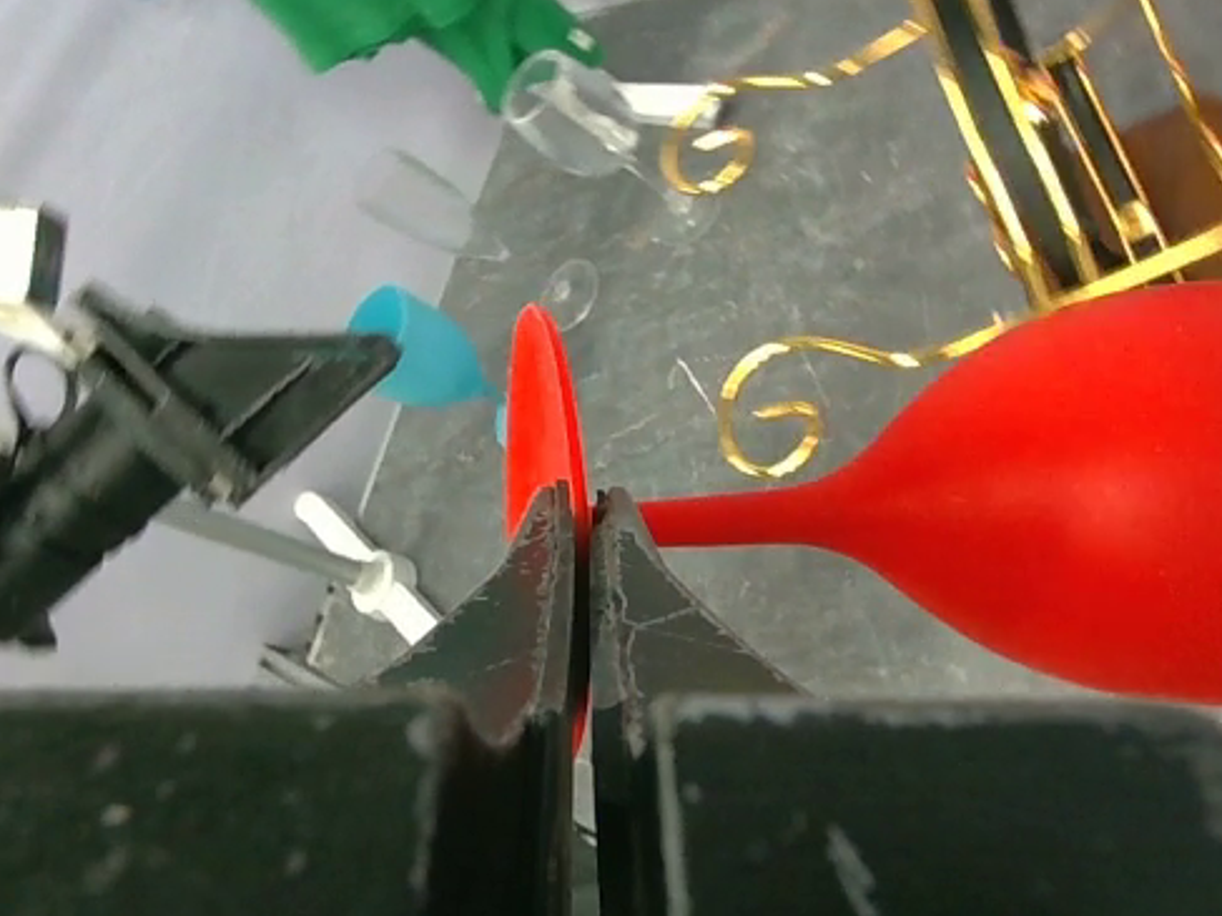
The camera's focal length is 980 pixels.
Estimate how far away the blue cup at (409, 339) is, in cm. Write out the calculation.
True size ≈ 10.4 cm
Endpoints: (379, 287), (446, 405)
Size in pixels = √((446 − 379)² + (405 − 287)²) = 136 px
Distance = focal length × true size / size in pixels = 980 × 10.4 / 136 = 74.9 cm
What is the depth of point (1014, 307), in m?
0.568
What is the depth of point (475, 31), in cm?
80.3
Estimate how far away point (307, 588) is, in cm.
101.2
